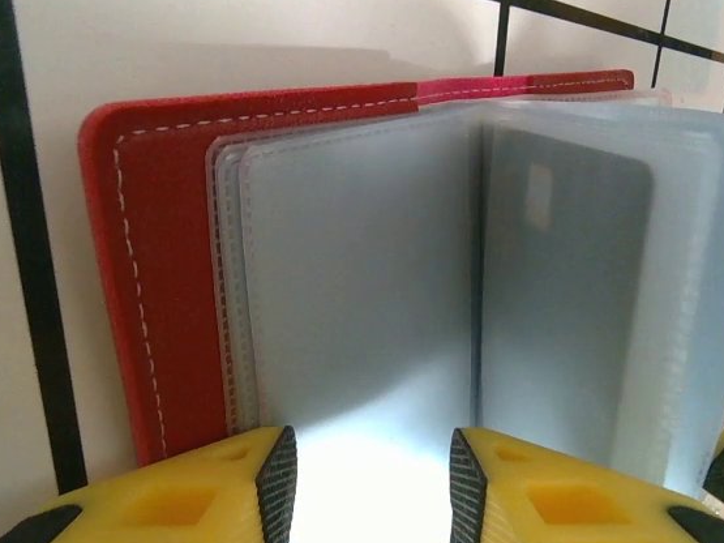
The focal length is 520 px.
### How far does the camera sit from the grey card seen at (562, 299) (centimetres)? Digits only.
10.2

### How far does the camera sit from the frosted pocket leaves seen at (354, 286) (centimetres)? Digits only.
9.6

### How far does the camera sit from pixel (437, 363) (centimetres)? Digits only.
12.2

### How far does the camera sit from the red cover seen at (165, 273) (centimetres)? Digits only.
7.1

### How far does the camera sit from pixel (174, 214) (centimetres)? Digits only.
6.9

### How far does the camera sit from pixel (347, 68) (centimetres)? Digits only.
9.1

